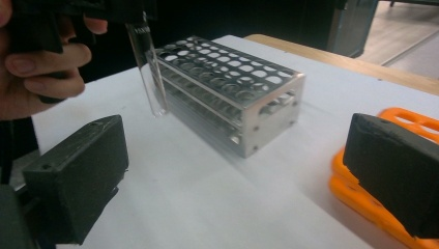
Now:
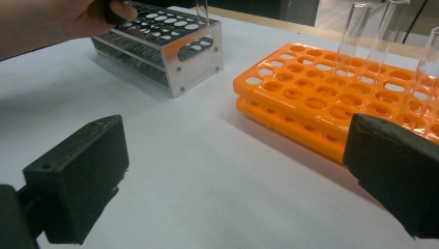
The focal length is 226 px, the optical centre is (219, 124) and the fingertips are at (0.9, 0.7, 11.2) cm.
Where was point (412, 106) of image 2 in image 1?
out of view
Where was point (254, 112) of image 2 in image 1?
[355, 201]
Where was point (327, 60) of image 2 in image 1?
out of view
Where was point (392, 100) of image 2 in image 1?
out of view
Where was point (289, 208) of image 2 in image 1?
out of view
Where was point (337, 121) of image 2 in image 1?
out of view
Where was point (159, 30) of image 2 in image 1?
[236, 82]
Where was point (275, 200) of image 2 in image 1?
out of view
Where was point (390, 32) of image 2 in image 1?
out of view
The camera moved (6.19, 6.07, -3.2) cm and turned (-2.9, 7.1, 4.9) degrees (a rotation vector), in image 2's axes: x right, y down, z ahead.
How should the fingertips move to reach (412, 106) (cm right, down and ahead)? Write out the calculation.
Same point in image 1: out of view, so can't triangulate
Depth by eye ≈ 17.5 cm
Right of the camera ≈ 15.2 cm
Down from the camera ≈ -1.4 cm
Offset = (right, down, depth) - fingertips = (15.2, -1.4, 17.5) - (0.9, 0.7, 11.2) = (14.3, -2.1, 6.3) cm
Between the fingers? no
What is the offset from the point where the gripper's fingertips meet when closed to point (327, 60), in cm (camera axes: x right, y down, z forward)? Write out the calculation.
Same point in image 1: out of view, so can't triangulate
Depth by eye ≈ 25.2 cm
Right of the camera ≈ 12.2 cm
Down from the camera ≈ -7.1 cm
Offset = (right, down, depth) - fingertips = (12.2, -7.1, 25.2) - (0.9, 0.7, 11.2) = (11.3, -7.8, 14.0) cm
Between the fingers? no
